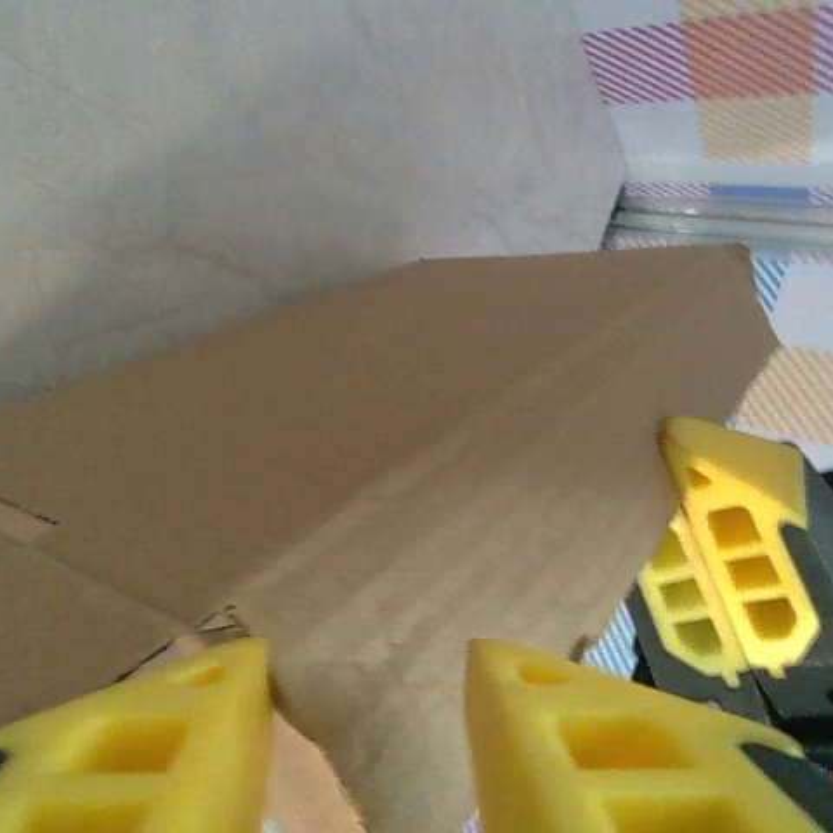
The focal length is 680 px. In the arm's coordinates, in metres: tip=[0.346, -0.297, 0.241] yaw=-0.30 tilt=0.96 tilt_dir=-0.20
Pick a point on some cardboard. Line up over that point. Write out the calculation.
Cardboard: at (403, 467)
Where the gripper would land: (341, 662)
Offset right in the picture ≈ 0.039 m
Offset up in the picture ≈ 0.011 m
Picture right, in the arm's axes = (cos(yaw), sin(yaw)) = (cos(-0.30), sin(-0.30)) = (0.955, -0.296)
Picture up, in the arm's axes = (-sin(yaw), cos(yaw)) = (0.296, 0.955)
Move = offset right × picture right + offset up × picture up = 0.039 × (0.955, -0.296) + 0.011 × (0.296, 0.955) = (0.041, -0.001) m
Target = tip + move = (0.346, -0.297) + (0.041, -0.001) = (0.387, -0.298) m
Distance to move = √(0.041² + (-0.001)²) = 0.041 m
Lined up to begin with (within 0.02 m)? 0.041 ≥ 0.02, so no
